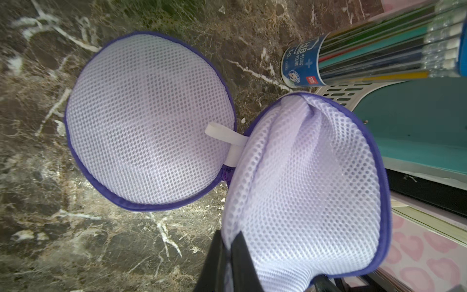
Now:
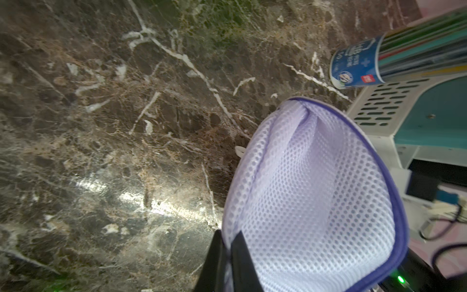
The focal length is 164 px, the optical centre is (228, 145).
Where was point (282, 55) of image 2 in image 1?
[225, 50]
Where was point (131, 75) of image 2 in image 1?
[30, 69]
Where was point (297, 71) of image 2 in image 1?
[243, 68]
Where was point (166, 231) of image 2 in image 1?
[95, 234]
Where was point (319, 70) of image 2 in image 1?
[269, 67]
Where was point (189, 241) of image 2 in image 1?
[124, 241]
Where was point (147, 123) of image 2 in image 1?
[59, 123]
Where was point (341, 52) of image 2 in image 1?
[291, 50]
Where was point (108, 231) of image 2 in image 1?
[20, 237]
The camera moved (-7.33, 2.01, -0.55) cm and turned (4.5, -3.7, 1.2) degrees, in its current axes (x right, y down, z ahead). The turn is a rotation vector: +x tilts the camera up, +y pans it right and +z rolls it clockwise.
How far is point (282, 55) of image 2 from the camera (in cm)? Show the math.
Same point in image 1: (225, 50)
Lens distortion: small, but non-square pixels can throw off triangulation
Depth ≈ 24.8 cm
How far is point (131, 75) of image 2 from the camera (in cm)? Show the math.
Same point in image 1: (30, 69)
Lens distortion: small
Without the rotation = (30, 69) rotated by (-4.5, 3.7, -1.2) degrees = (58, 92)
Parallax in x = 58 - 131 = -73 px
Pixels from centre = 58 - 228 = -170 px
Depth = (focal length × move right - pixels from centre × move ahead) / parallax = (164 × (-7.33) - (-170) × (-0.55)) / (-73) = (-1202.12 - 93.5) / (-73) = -1295.62 / (-73) = 17.7 cm
